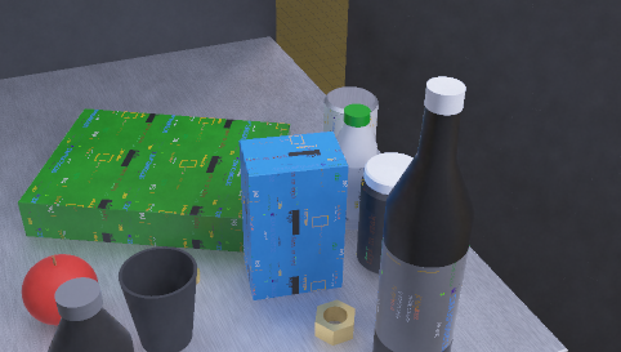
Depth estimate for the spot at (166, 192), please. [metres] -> 0.874
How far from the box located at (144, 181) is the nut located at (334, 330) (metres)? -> 0.300
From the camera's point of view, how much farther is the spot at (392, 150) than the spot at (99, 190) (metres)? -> 0.489
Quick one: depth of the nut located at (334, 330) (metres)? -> 0.741
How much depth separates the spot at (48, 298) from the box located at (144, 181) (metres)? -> 0.157
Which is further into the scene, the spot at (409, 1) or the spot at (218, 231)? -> spot at (409, 1)
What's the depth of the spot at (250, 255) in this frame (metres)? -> 0.775
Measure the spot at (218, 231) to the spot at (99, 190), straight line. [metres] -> 0.145
